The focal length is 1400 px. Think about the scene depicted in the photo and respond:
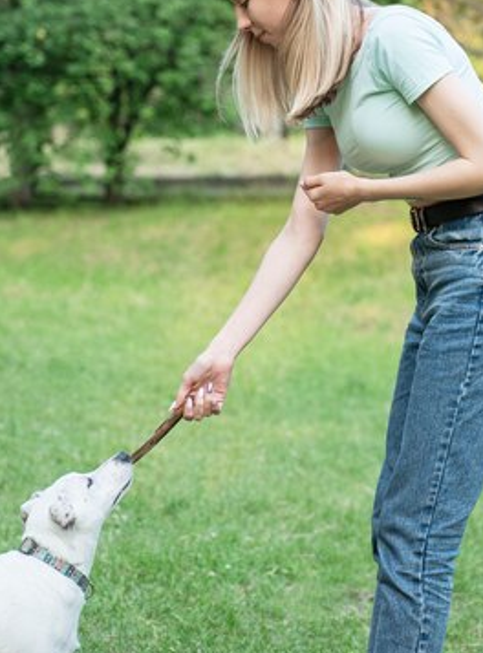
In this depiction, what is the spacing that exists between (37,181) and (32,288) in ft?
19.1

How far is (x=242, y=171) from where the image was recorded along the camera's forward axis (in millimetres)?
22018

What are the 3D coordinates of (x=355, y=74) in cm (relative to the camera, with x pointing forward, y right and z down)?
(334, 27, -60)

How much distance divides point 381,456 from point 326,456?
306 mm

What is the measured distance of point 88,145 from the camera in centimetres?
1920

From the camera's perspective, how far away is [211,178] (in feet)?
70.8

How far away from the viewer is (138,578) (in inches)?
219

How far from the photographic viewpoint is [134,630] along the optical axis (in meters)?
4.95

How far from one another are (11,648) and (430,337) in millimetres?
1316

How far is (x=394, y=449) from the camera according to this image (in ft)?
11.9

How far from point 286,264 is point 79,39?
1471 cm

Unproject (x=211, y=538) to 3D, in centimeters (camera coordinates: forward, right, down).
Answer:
(617, -13, 93)

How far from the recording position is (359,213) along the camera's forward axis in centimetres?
1846

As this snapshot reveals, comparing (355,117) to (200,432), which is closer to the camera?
(355,117)

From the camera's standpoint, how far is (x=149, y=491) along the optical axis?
22.8ft

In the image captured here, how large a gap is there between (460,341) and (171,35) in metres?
15.8

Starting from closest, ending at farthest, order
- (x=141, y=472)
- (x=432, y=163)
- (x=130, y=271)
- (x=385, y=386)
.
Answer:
(x=432, y=163), (x=141, y=472), (x=385, y=386), (x=130, y=271)

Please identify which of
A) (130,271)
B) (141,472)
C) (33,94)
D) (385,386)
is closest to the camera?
(141,472)

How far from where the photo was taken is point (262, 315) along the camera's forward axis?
3.82 meters

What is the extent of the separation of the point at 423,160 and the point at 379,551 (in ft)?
3.20

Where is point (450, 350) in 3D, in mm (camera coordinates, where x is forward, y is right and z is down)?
(3368, 498, 56)

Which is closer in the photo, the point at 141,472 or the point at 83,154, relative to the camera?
the point at 141,472
